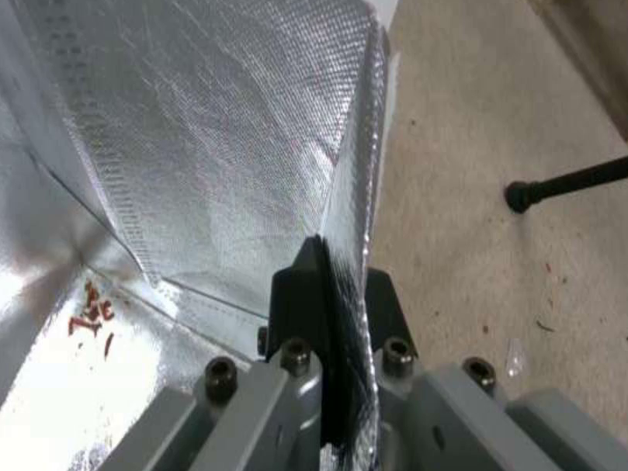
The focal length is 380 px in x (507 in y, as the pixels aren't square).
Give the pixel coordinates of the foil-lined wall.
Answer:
[353, 199]

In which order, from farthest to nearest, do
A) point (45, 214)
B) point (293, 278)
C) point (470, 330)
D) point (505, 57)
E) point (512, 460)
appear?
point (505, 57) → point (470, 330) → point (45, 214) → point (293, 278) → point (512, 460)

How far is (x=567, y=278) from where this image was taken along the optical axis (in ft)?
1.357

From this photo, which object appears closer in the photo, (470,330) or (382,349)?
(382,349)

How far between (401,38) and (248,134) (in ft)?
1.421

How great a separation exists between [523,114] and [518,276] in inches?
7.65

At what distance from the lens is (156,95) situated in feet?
0.514

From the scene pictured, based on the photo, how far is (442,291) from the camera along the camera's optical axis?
376 mm

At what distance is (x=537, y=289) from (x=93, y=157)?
41.0cm

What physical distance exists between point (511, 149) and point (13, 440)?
54.0cm

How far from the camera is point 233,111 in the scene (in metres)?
0.147

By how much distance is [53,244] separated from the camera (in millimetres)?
259

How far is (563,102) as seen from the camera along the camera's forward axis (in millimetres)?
536

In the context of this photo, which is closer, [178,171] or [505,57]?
[178,171]

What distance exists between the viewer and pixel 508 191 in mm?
440

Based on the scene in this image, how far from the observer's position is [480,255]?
1.318ft

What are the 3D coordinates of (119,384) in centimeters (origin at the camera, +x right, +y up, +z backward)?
(-14.8, -8.5, -27.6)

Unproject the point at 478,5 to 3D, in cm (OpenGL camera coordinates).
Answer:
(24.9, 26.2, -58.9)
